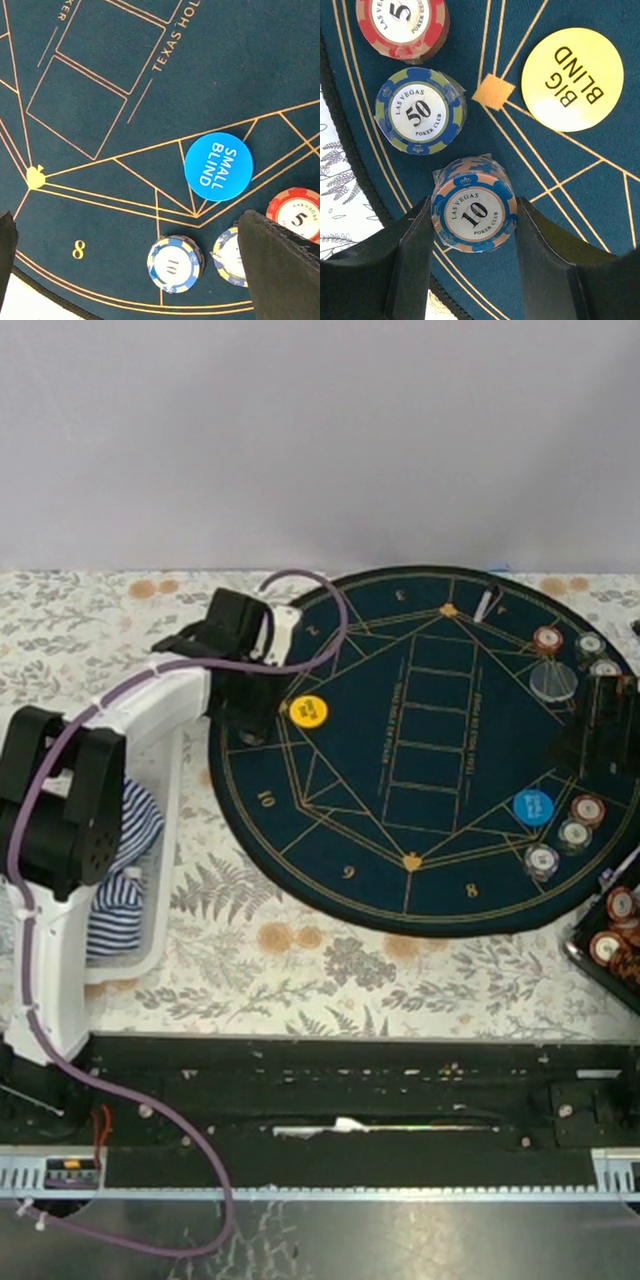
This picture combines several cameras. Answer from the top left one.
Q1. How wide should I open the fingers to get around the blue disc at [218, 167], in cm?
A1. 5.0 cm.

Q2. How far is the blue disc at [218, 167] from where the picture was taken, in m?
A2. 0.283 m.

